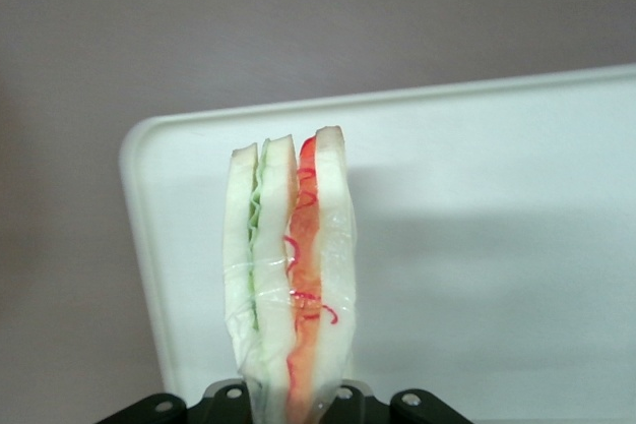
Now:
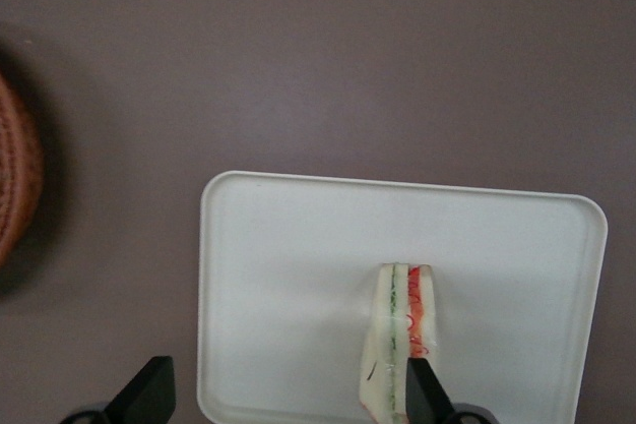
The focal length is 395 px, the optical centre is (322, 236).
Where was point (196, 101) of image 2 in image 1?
[89, 31]
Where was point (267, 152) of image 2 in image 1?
[198, 86]
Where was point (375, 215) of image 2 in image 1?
[360, 149]
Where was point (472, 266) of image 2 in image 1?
[508, 200]
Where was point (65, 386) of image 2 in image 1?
out of view
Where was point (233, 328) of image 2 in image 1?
[201, 330]
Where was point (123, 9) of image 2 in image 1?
out of view
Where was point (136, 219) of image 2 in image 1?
[52, 208]
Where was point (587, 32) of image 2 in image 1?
out of view
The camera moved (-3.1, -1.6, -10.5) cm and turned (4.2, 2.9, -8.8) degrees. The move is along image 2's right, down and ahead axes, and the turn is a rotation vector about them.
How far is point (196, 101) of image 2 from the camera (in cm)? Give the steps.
In image 1: (89, 31)
Lens distortion: small
Corrected for the turn = (89, 31) rotated by (-4.2, -2.9, 8.8) degrees = (103, 27)
Disparity in x = 103 - 196 = -93 px
Pixels from centre = 103 - 322 = -219 px
Depth = (focal length · move right - pixels from centre · move ahead) / disparity = (395 · (-3.1) - (-219) · (-10.5)) / (-93) = (-1224.5 - 2299.5) / (-93) = -3524 / (-93) = 37.9 cm
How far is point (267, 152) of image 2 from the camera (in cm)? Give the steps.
In image 1: (198, 86)
Lens distortion: small
Corrected for the turn = (198, 86) rotated by (-4.2, -2.9, 8.8) degrees = (201, 98)
Disparity in x = 201 - 267 = -66 px
Pixels from centre = 201 - 322 = -121 px
Depth = (focal length · move right - pixels from centre · move ahead) / disparity = (395 · (-3.1) - (-121) · (-10.5)) / (-66) = (-1224.5 - 1270.5) / (-66) = -2495 / (-66) = 37.8 cm
